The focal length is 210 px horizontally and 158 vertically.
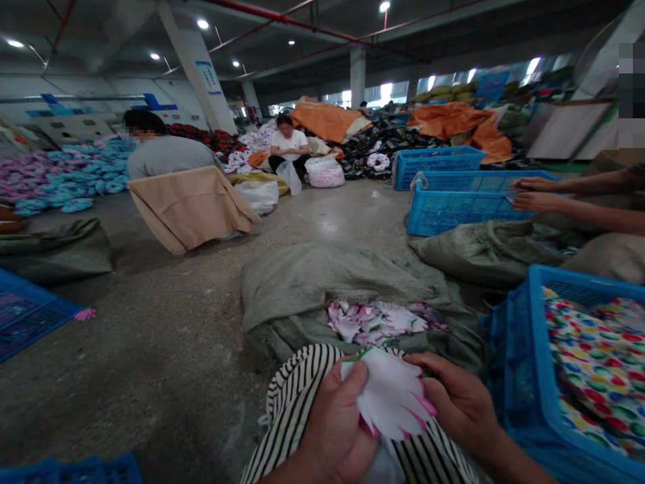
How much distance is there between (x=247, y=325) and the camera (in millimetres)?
682

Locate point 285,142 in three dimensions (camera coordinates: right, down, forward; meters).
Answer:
(-0.421, -1.457, 2.205)

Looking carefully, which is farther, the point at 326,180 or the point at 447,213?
the point at 326,180

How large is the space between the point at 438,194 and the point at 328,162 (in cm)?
157.0

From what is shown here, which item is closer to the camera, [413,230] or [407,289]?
[407,289]

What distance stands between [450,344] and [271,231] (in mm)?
1317

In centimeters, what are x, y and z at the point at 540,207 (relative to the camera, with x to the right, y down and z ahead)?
(66.7, -14.3, 65.0)

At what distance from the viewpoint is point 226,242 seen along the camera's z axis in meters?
1.46

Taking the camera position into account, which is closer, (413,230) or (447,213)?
(447,213)

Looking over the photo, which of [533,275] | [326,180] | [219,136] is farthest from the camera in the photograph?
[219,136]

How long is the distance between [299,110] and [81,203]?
321.2 cm

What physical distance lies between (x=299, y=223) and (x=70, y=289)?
1501 mm

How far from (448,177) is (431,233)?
0.56m

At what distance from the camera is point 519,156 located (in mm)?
2503

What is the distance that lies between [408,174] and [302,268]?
1831 mm

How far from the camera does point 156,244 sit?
1.51 metres

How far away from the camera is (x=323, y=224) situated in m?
1.65

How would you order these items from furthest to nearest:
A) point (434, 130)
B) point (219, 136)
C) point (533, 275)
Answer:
point (219, 136), point (434, 130), point (533, 275)

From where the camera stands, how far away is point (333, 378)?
9.86 inches

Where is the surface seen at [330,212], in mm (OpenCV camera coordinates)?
(72, -362, 1882)

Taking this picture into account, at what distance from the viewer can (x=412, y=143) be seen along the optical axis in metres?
2.69

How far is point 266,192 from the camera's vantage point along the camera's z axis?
178.8cm

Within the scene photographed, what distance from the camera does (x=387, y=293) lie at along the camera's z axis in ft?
2.55
